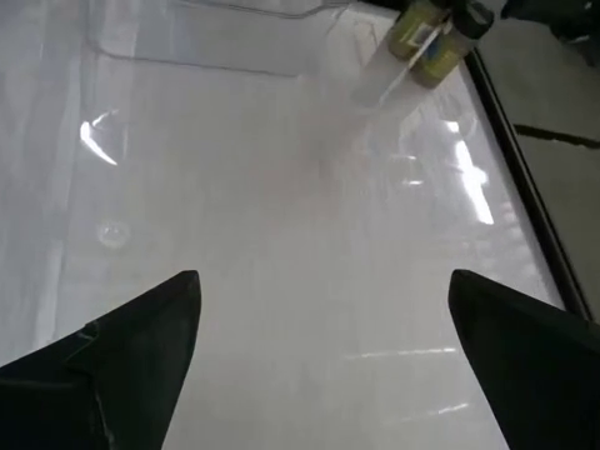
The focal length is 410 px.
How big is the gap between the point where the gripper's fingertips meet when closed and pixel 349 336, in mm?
268

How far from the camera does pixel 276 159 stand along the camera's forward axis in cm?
41.1

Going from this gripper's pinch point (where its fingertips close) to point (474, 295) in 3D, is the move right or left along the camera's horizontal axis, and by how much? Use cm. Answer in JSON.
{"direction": "right", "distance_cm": 3.1}

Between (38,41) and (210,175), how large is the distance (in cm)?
19.9

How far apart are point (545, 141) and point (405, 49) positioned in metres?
2.037

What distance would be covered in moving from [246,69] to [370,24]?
0.753 feet

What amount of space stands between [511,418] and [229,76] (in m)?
0.419

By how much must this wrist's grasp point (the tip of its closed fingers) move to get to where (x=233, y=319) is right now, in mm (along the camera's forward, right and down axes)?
(221, -64, 58)

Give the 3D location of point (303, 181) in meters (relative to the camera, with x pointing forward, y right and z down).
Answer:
(0.411, 0.003, -0.043)

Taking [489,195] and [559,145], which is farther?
[559,145]

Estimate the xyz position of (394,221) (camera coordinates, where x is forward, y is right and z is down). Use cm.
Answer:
(43.5, 10.1, -0.3)

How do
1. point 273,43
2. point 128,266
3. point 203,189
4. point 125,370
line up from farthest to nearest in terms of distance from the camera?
point 273,43 → point 203,189 → point 128,266 → point 125,370

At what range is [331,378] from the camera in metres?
0.341

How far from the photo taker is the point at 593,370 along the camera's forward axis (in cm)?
6.3

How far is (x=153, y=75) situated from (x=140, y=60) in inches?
0.84

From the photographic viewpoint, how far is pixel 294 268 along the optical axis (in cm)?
36.9

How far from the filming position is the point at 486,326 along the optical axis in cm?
9.1

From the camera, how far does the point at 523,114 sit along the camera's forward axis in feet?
7.169

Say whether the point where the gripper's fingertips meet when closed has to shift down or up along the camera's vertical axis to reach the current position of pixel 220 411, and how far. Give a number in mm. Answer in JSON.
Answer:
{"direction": "down", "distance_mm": 119}

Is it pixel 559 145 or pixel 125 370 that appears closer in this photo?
pixel 125 370

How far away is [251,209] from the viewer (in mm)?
377

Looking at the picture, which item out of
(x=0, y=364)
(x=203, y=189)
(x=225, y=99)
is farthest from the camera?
(x=225, y=99)

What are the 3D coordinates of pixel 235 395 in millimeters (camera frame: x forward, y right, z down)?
(308, -49, 129)

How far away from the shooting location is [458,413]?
372 millimetres

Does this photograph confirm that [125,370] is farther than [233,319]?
No

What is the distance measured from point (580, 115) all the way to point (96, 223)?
2859mm

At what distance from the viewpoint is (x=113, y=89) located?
1.232 ft
